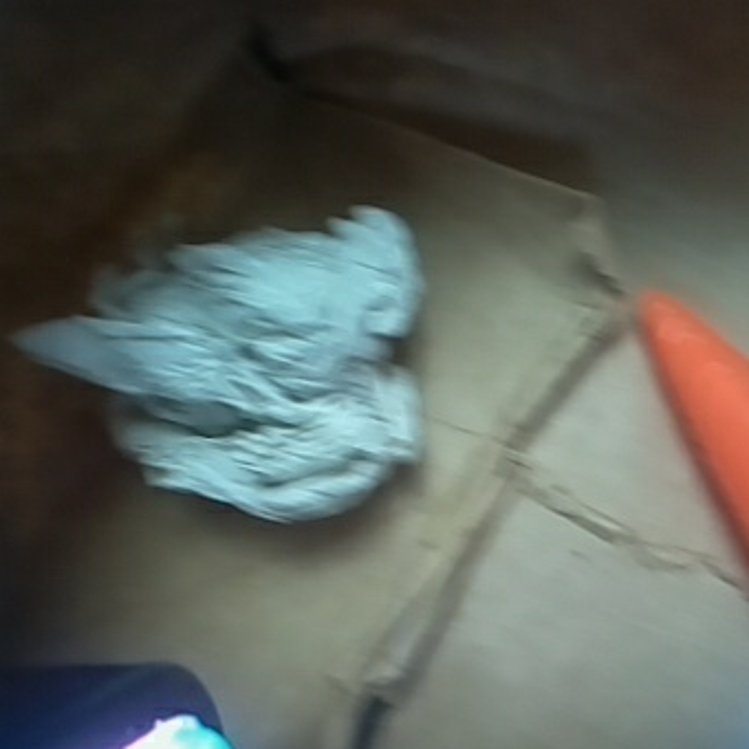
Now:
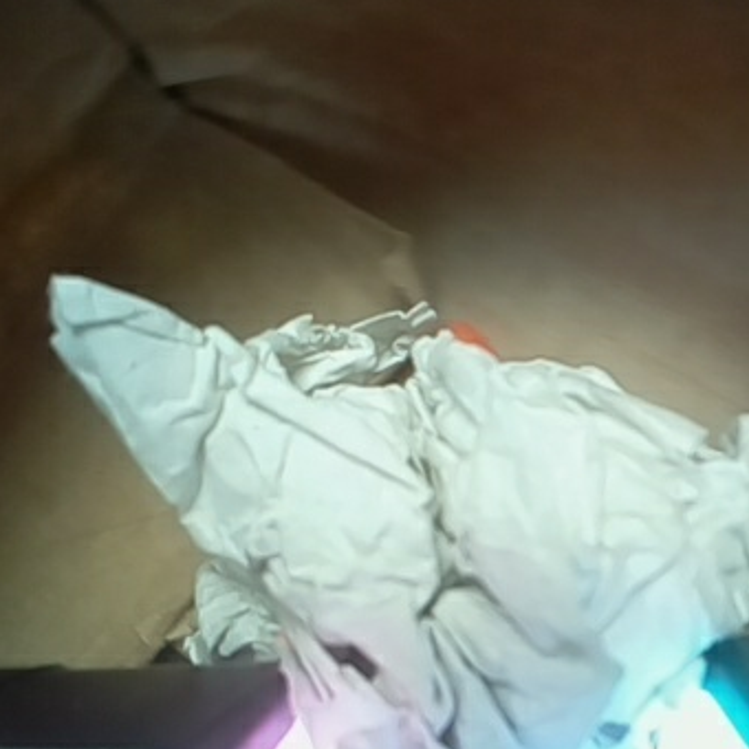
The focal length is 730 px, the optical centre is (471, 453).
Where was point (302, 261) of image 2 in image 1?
[453, 240]
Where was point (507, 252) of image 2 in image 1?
[680, 211]
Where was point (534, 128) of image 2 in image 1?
[714, 70]
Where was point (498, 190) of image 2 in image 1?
[665, 145]
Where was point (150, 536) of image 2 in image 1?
[316, 561]
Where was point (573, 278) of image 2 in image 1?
out of view
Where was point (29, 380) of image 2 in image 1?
hidden
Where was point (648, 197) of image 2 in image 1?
out of view
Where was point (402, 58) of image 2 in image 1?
[566, 2]
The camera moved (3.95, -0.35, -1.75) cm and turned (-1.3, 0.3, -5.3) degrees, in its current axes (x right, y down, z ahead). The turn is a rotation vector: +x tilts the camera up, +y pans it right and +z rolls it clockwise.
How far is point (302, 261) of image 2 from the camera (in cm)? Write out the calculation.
Same point in image 1: (453, 240)
Lens distortion: small
Corrected for the turn = (453, 240) rotated by (1.3, -0.3, 5.3) degrees = (470, 221)
Shift in x = 470 - 302 = 168 px
Pixels from centre = 470 - 471 = -1 px
Depth = (focal length * move right - pixels from centre * move ahead) / shift = (730 * 3.95 - (-1) * (-1.75)) / 168 = (2883.5 - 1.75) / 168 = 2881.75 / 168 = 17.2 cm
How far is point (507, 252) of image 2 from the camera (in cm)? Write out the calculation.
Same point in image 1: (680, 211)
Lens distortion: small
Corrected for the turn = (680, 211) rotated by (1.3, -0.3, 5.3) degrees = (700, 213)
Shift in x = 700 - 507 = 193 px
Pixels from centre = 700 - 471 = 229 px
Depth = (focal length * move right - pixels from centre * move ahead) / shift = (730 * 3.95 - 229 * (-1.75)) / 193 = (2883.5 - (-400.75)) / 193 = 3284.25 / 193 = 17.0 cm
